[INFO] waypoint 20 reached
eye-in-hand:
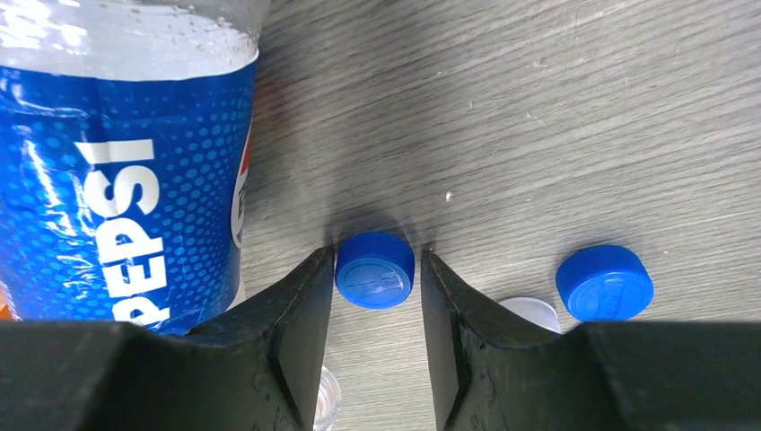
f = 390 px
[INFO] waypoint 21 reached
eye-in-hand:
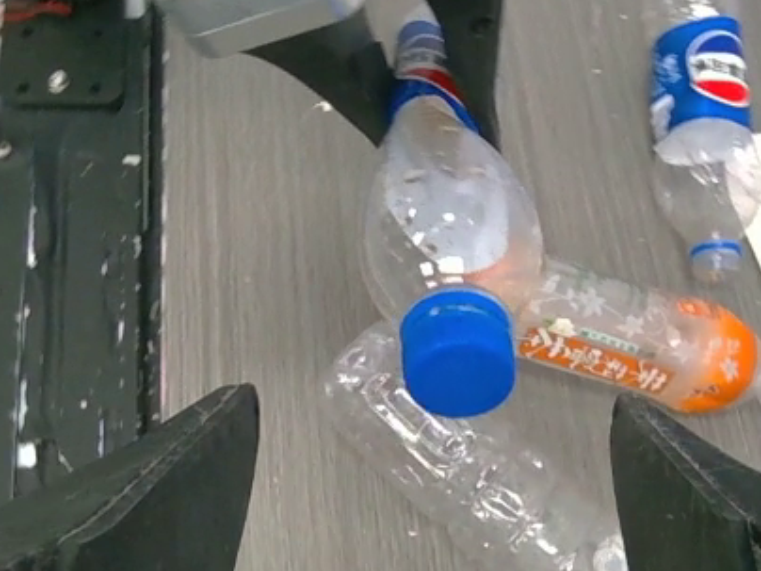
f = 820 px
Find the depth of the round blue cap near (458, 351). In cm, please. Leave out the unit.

20.7

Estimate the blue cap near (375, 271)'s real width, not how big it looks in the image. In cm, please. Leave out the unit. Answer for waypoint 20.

2.8

